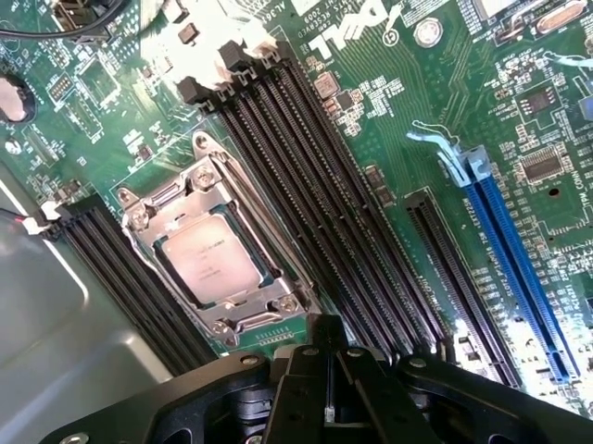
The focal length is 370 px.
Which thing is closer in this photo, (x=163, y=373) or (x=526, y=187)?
(x=526, y=187)

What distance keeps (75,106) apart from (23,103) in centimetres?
2.6

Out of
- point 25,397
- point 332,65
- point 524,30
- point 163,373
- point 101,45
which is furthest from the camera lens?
point 163,373

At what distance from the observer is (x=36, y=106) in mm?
176

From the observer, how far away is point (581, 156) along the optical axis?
0.115m

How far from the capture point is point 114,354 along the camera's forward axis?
0.217 meters

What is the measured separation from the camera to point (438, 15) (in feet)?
0.364

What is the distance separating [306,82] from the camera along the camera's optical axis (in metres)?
0.129

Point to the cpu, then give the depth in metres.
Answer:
(212, 262), 0.171 metres

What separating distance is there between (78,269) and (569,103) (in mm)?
245

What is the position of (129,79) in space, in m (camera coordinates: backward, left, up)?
(-0.154, 0.071, 0.063)

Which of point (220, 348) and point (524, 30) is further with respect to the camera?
point (220, 348)

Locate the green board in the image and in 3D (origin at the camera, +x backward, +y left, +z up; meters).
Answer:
(409,120), at (-0.127, -0.039, 0.037)

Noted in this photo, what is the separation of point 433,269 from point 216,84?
109 mm

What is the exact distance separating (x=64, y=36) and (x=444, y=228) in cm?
15.5

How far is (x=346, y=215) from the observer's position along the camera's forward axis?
5.61 inches

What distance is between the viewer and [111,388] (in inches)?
8.19

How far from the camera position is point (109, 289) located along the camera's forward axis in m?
0.211

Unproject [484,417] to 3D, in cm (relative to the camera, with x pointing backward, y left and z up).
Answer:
(-8.3, -4.3, -4.4)
